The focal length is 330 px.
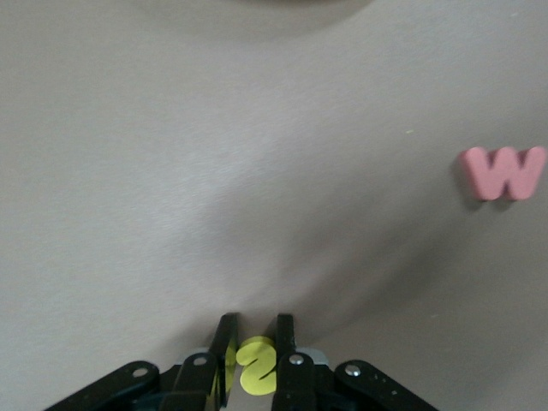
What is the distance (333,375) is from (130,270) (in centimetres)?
10.4

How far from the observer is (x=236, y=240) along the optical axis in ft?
0.52

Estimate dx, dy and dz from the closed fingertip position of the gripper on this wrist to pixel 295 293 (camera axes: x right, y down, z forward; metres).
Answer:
(0.019, -0.022, -0.006)

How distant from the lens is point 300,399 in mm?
89

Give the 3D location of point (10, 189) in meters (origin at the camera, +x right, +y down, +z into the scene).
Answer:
(-0.128, -0.009, 0.158)

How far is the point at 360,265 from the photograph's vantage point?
0.518 ft

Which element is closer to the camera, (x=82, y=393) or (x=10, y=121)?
(x=82, y=393)

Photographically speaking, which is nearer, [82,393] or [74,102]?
[82,393]

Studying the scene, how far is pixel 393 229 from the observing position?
0.16 m

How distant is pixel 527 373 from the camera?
0.519 feet

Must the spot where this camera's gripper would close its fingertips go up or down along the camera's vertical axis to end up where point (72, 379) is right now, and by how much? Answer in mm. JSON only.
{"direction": "down", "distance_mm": 20}

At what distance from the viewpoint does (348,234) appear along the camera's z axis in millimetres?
158

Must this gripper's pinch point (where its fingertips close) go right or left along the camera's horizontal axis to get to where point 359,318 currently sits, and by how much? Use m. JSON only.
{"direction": "right", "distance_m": 0.050}

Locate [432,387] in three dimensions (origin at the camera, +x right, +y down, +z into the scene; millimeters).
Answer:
(75, 86, 158)

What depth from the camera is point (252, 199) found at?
0.517 feet

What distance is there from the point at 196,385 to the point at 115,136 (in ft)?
0.39

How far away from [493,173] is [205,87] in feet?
0.46

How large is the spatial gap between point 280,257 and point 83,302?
0.10 m

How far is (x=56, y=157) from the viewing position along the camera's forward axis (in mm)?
158

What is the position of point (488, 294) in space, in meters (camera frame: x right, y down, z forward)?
(0.102, 0.041, 0.158)

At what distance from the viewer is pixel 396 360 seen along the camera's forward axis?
158 mm

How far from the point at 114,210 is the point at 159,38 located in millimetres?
84

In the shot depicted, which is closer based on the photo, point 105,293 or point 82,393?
point 82,393

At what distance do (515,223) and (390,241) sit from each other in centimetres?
6.1

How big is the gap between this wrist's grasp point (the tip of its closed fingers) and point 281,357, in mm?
44
